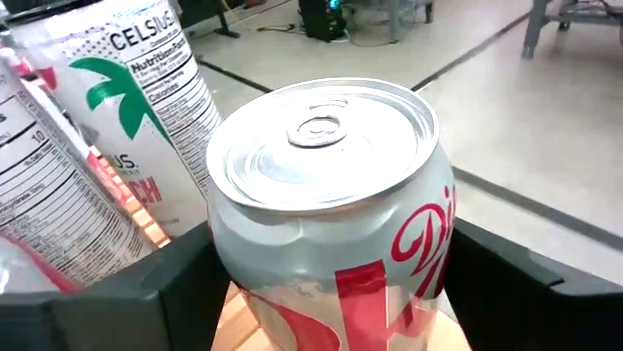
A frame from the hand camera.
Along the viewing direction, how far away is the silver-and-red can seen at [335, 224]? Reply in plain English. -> That's 6.3 cm.
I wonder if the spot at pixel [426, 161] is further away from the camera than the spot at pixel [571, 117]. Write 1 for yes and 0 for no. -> 0
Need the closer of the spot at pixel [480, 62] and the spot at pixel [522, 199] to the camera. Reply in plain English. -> The spot at pixel [522, 199], by the look of it.
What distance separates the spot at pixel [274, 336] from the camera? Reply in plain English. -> It's 8.4 cm away.
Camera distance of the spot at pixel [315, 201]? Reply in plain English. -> Maybe 6.3 cm.
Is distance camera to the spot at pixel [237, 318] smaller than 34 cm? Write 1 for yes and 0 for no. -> 1
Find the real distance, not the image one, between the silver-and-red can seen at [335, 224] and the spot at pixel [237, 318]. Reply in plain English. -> The distance is about 13.8 cm.
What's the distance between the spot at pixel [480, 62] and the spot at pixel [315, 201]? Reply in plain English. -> Approximately 274.5 cm.
